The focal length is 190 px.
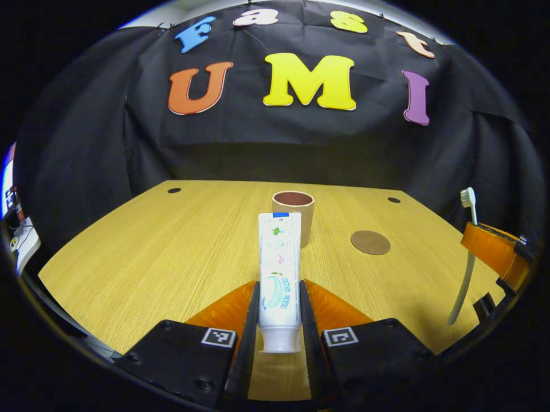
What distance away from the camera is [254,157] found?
26.39 inches

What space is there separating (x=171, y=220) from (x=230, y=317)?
0.38 m

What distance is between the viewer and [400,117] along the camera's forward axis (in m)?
0.52

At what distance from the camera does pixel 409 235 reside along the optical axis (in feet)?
1.18

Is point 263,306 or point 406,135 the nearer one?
point 263,306

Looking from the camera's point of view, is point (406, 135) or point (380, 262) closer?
point (380, 262)

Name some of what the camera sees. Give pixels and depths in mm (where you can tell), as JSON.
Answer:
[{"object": "white toothbrush", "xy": [468, 276]}, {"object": "wooden desktop", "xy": [174, 252], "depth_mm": 294}, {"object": "round brown coaster", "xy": [370, 242], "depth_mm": 343}, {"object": "white toothpaste tube", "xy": [279, 268], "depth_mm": 134}, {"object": "tan cup", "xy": [307, 226], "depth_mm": 315}]

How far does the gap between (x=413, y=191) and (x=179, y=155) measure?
103.2 cm

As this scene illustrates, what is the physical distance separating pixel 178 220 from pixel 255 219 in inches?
7.54

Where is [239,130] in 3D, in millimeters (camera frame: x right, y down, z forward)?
(-136, -321, 627)

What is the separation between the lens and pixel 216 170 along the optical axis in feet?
2.30

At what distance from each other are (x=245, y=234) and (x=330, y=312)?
29.0cm

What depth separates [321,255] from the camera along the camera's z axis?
308mm

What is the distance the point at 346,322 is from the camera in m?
0.08

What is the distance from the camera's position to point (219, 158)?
680mm

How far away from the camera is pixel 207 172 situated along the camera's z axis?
70.8 cm

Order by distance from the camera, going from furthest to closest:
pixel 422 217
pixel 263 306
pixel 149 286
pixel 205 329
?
1. pixel 422 217
2. pixel 149 286
3. pixel 263 306
4. pixel 205 329

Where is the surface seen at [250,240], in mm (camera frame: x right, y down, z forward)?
(-48, 76, 346)
